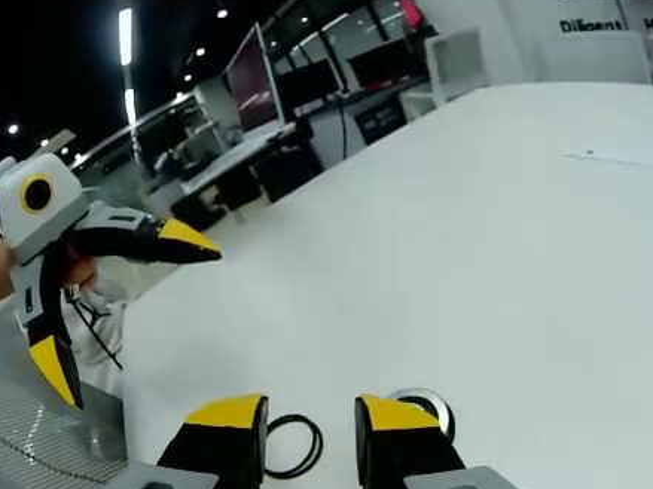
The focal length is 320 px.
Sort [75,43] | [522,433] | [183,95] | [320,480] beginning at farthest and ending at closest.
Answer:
1. [183,95]
2. [75,43]
3. [320,480]
4. [522,433]

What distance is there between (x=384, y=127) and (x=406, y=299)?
2.022 m

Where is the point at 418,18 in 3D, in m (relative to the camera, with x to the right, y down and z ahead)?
(0.690, -1.627, 1.777)

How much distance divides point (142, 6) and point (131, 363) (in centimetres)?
307.9

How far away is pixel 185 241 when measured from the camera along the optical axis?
197 mm

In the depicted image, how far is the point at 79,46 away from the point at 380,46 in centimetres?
293.0

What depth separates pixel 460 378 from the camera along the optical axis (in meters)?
0.160

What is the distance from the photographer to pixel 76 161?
3496mm

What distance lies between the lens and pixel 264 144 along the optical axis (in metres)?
0.599

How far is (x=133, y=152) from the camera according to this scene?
3.855 m

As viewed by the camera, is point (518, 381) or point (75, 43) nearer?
point (518, 381)

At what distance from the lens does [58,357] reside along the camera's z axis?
12.4cm

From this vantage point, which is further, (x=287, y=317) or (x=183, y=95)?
(x=183, y=95)

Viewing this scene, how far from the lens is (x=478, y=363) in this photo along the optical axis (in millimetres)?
163

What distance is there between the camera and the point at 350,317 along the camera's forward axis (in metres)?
0.245

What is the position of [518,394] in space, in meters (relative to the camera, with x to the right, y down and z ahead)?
(0.104, 0.081, 0.133)

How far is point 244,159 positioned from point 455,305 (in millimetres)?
512
